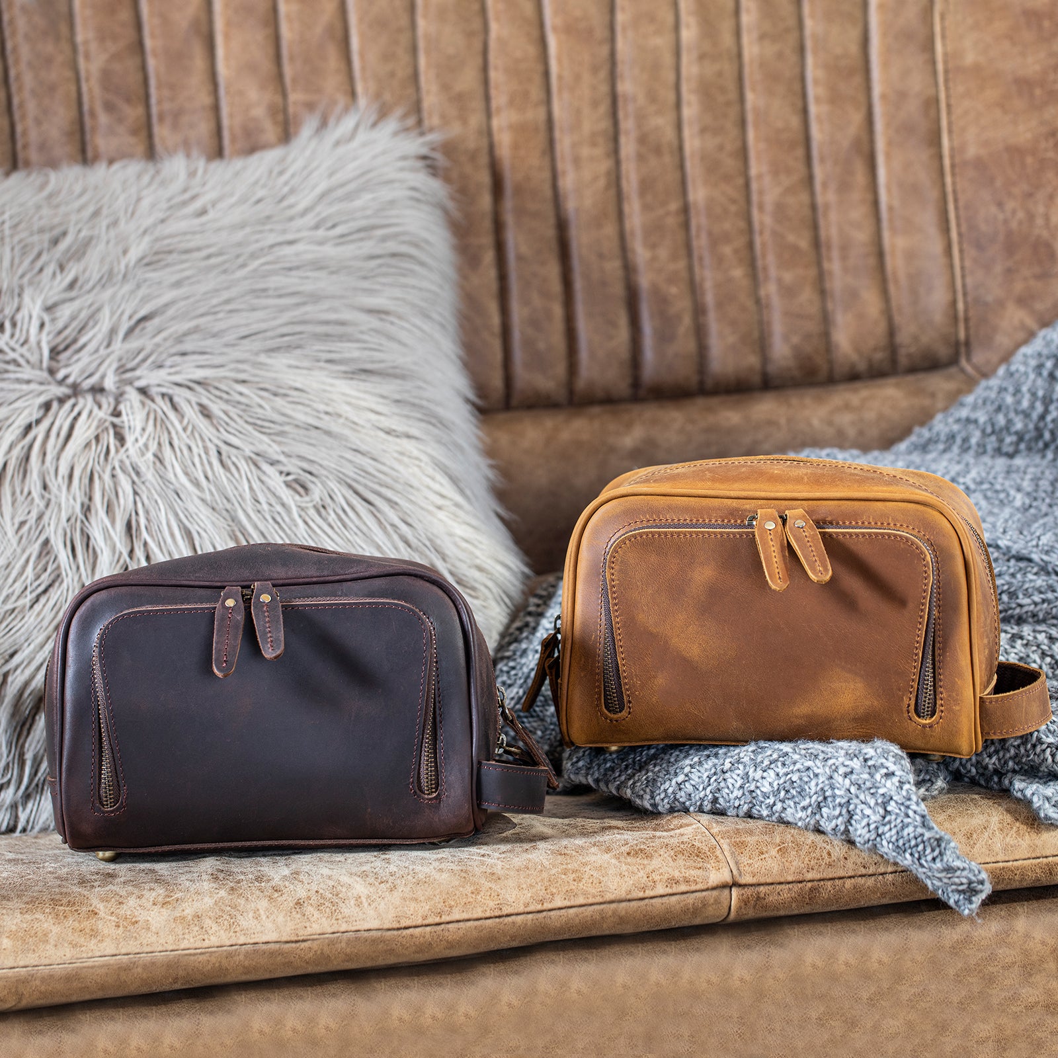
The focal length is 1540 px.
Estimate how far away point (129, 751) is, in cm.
85.2
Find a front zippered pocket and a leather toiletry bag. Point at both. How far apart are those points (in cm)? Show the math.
Front zippered pocket: pixel (246, 682), depth ≈ 85.7 cm
Leather toiletry bag: pixel (785, 613), depth ≈ 90.1 cm
Offset in the image plane ≈ 30.9 cm
Depth offset = 90.1 - 85.7 = 4.4 cm
Distance = √(offset in the image plane² + depth offset²) = √(30.9² + 4.4²) = 31.2 cm
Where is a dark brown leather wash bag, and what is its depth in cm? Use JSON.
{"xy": [274, 709], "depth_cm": 85.6}
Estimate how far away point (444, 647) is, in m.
0.865
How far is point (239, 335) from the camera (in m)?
1.135
